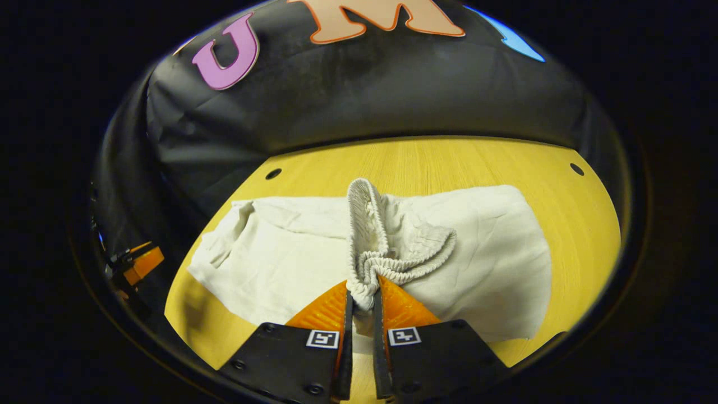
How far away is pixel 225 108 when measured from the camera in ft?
1.127

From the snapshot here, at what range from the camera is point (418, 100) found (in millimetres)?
360

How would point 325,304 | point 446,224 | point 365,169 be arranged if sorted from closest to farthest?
point 325,304
point 446,224
point 365,169

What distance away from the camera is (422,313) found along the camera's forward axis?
0.079 metres

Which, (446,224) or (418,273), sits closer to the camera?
(418,273)

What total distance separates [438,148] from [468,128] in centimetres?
15.7

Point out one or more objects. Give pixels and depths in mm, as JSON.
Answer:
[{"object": "trousers", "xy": [493, 258], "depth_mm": 123}]

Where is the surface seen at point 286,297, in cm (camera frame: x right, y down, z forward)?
(-8.5, 12.1, 17.4)

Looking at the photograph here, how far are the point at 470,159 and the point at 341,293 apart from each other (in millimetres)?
361

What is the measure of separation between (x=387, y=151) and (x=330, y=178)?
0.149 meters

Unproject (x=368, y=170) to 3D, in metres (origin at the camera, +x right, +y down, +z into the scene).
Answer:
(0.018, -0.083, 0.358)

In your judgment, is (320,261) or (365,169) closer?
(320,261)

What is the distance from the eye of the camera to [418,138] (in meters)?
0.425

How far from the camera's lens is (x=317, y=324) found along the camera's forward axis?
0.238 ft

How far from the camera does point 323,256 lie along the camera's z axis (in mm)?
212

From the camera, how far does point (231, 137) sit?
1.454ft

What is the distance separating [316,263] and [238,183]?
604mm

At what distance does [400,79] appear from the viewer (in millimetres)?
318
